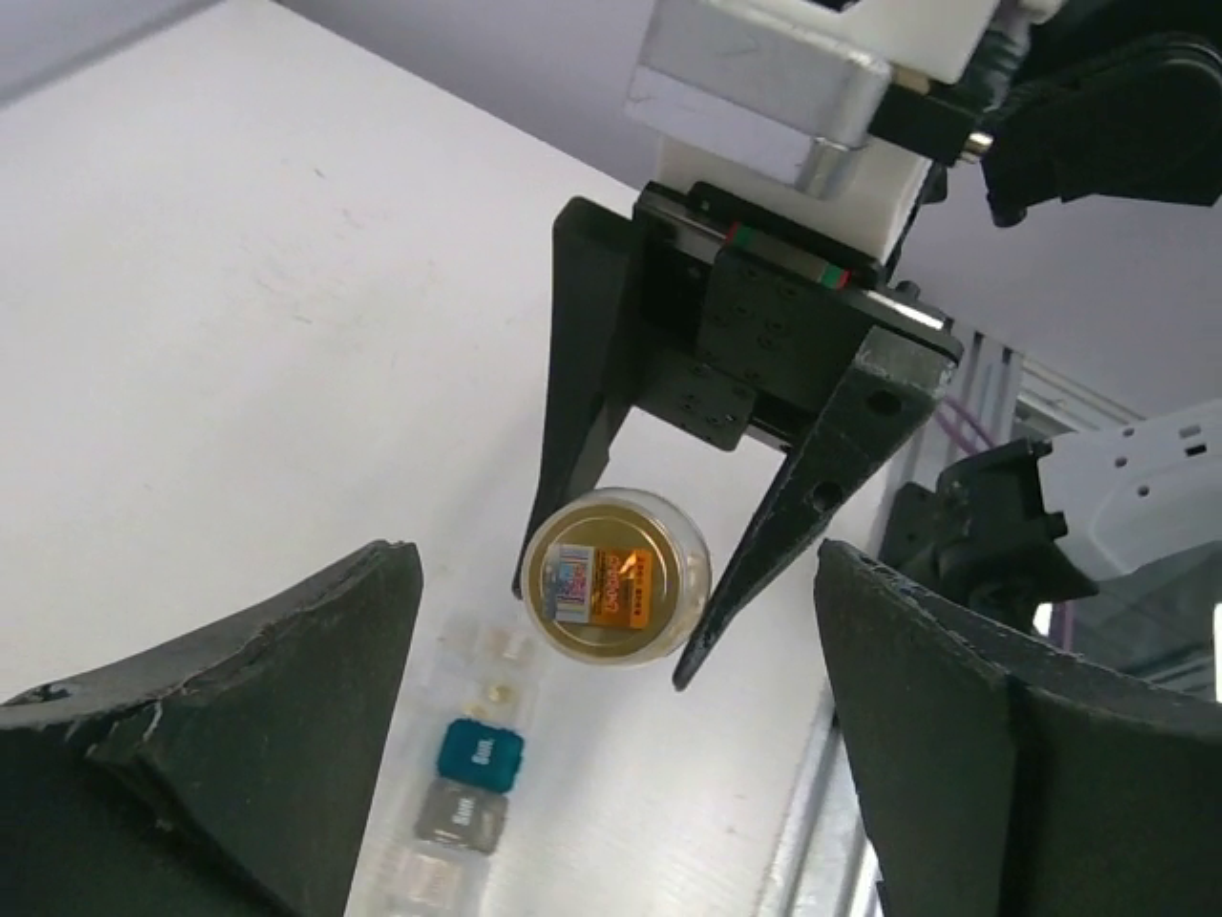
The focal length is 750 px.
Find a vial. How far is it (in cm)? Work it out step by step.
Location: (617, 572)
Opposite edges: (616, 490), (616, 663)
Apparent size = 663 - 490 = 173 px
Actual size ~ 4.1 cm
Distance from the camera = focal length * actual size / apparent size = 750 * 4.1 / 173 = 17.8 cm
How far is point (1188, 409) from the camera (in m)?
0.344
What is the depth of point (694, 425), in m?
0.253
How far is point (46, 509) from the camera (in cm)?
39.9
